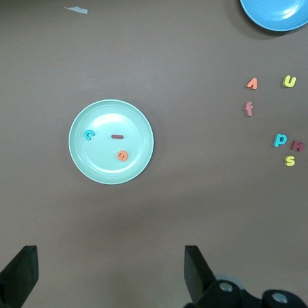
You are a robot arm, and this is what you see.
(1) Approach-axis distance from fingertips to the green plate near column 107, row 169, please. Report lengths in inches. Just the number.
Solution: 17.2
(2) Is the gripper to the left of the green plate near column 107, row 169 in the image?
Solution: No
